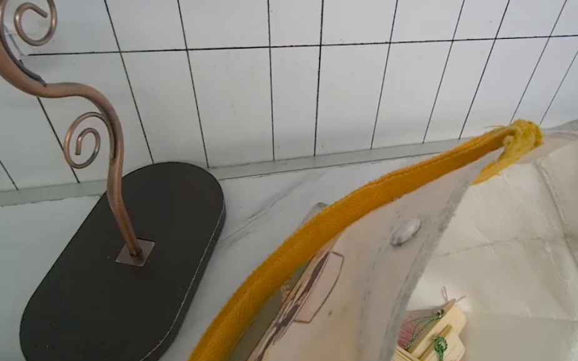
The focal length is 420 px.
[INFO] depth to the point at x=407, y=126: 52.4 cm.
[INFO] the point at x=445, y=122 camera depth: 53.1 cm.
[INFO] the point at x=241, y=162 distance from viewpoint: 51.4 cm.
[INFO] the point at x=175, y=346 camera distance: 36.7 cm.
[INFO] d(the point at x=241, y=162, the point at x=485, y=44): 31.4 cm.
